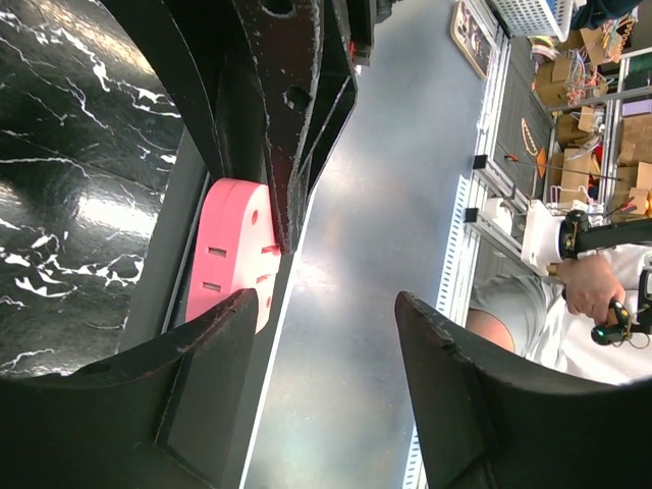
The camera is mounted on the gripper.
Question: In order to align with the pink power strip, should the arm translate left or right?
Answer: Left!

